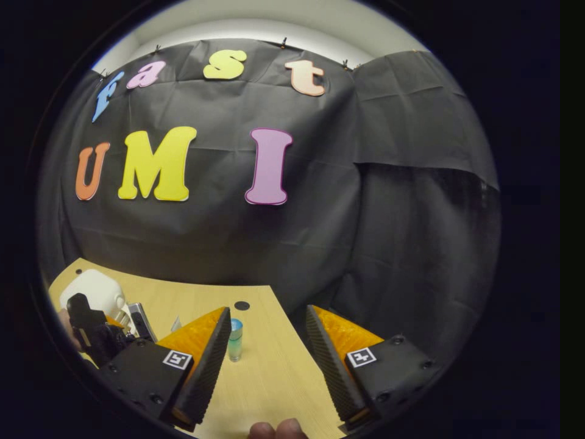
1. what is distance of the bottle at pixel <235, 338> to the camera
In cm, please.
33.2 cm
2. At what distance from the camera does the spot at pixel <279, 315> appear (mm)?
603 mm
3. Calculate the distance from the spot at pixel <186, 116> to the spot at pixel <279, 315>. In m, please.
0.952 m
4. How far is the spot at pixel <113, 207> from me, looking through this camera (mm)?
593 mm
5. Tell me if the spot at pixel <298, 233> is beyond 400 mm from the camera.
yes
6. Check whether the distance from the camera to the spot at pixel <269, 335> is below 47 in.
yes
